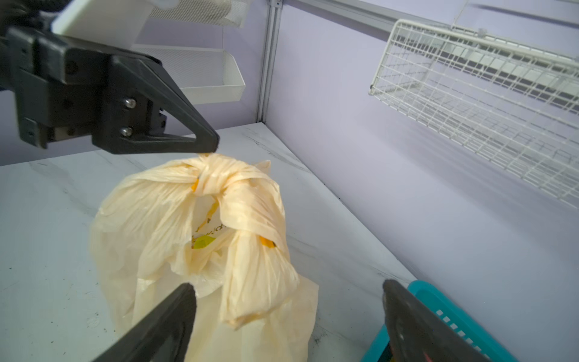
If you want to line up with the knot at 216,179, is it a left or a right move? For the knot at 216,179, it's left.
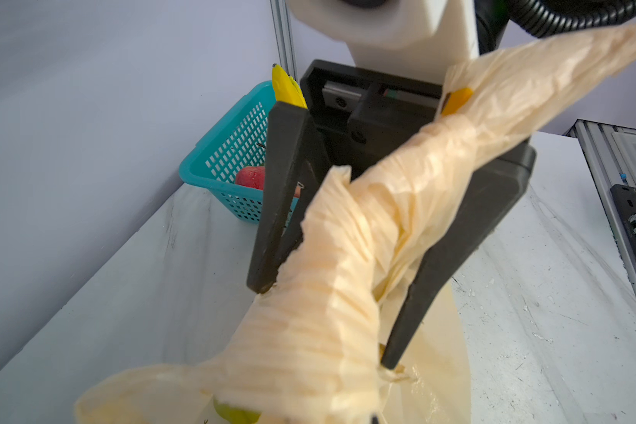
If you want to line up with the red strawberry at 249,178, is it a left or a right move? For the red strawberry at 249,178, it's left.
